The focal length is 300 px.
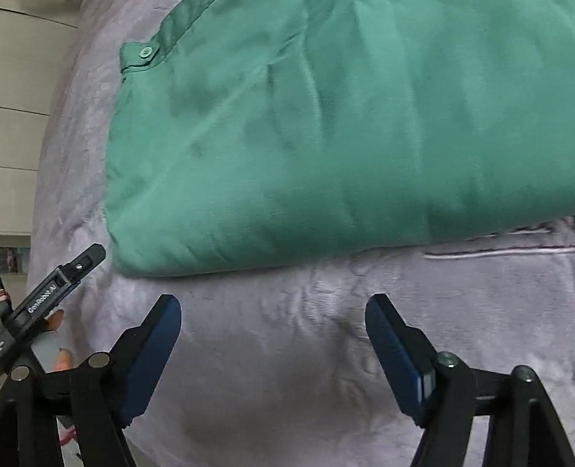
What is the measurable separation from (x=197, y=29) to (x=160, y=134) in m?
0.098

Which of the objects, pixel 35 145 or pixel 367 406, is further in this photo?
pixel 35 145

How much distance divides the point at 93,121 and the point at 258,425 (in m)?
0.435

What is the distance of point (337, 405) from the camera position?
13.3 cm

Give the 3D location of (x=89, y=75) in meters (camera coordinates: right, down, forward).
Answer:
(-0.350, -0.279, 0.394)

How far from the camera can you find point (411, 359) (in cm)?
7.3

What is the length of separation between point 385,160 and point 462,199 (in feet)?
0.104

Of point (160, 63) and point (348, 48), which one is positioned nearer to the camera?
point (348, 48)

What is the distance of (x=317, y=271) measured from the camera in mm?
143

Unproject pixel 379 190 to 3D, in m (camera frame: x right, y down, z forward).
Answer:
(0.034, -0.016, 0.108)

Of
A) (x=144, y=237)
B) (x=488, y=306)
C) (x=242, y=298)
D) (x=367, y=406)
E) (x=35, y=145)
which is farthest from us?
(x=35, y=145)

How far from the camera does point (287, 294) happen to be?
15.1 centimetres

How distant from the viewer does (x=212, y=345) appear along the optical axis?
0.187m

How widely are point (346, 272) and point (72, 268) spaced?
0.235m

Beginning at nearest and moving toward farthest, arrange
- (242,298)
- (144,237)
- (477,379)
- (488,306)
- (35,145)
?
(477,379), (488,306), (242,298), (144,237), (35,145)

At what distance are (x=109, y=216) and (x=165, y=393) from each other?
179mm

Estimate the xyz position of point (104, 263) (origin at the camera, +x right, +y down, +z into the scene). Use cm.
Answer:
(-20.8, 3.7, 29.8)

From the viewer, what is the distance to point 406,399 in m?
0.070

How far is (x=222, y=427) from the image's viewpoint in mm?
179

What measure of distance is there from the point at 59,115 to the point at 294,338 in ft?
2.591

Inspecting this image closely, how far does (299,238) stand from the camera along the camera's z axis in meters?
0.138

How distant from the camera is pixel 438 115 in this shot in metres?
0.093

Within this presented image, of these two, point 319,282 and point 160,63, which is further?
point 160,63
